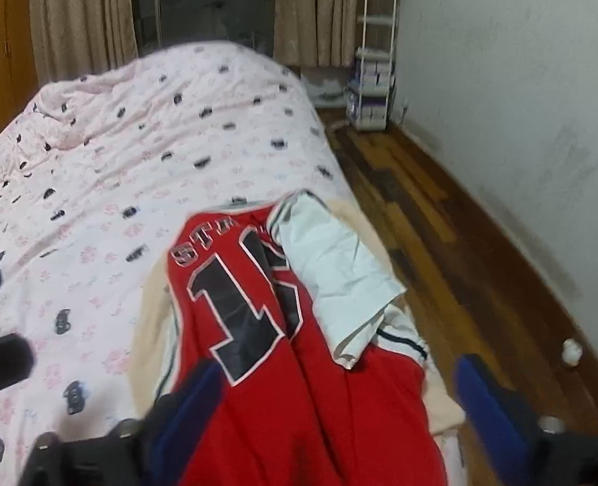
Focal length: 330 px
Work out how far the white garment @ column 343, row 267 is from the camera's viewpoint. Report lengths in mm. 270 millimetres
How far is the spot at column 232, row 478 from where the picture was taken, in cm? 16.3 centimetres
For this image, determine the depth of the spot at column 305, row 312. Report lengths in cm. 26.3 centimetres
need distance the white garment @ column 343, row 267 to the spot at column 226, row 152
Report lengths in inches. 15.6 inches
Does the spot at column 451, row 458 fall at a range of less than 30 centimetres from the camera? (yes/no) yes
